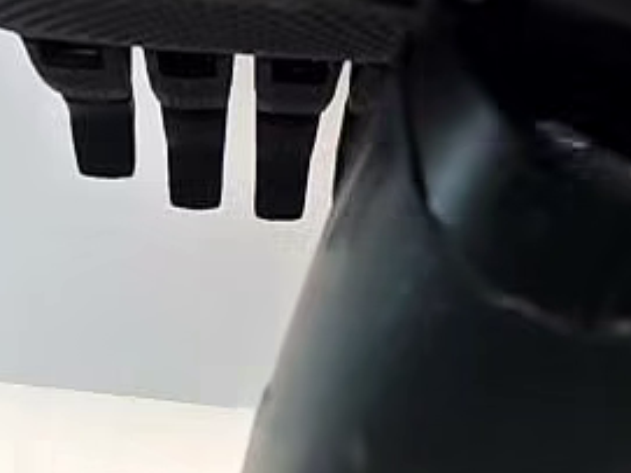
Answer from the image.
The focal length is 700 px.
Prompt: Estimate the real-world distance between the surface at (513, 243) and the surface at (310, 457).
Response: About 30 millimeters.

Prompt: Please give distance of the surface at (410, 92) from the surface at (483, 411).
Response: About 27 millimeters.

Prompt: What distance separates the surface at (483, 411) from the camera?
Response: About 58 millimeters.

Prompt: Range to the surface at (310, 353)?
Response: About 69 millimeters.

Prompt: If I'm looking through this camera, how far away is the surface at (513, 243)?
Response: About 52 millimeters.

Prompt: Can you tell how far the surface at (329, 450) is from the camera?
Response: About 66 millimeters.

Prompt: Estimate the camera's range to the surface at (310, 457).
Response: About 68 millimeters.

